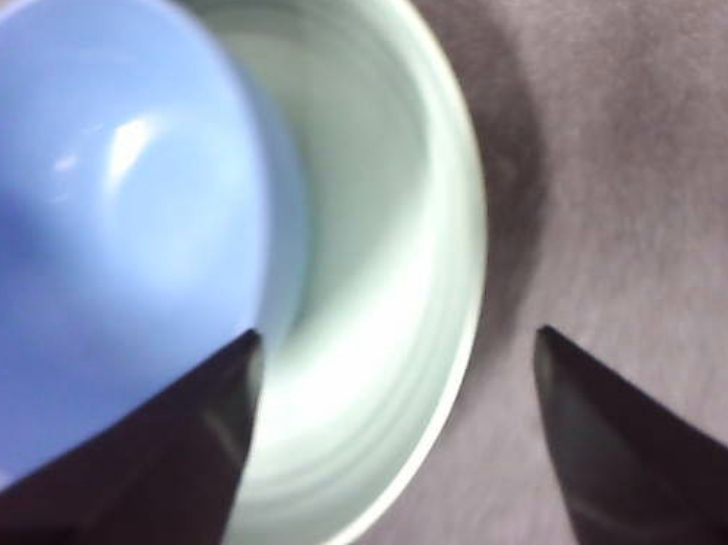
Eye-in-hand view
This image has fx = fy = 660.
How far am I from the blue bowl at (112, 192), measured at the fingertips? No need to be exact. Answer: around 16 centimeters
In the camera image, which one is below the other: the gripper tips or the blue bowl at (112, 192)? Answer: the gripper tips
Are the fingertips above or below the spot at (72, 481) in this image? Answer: above
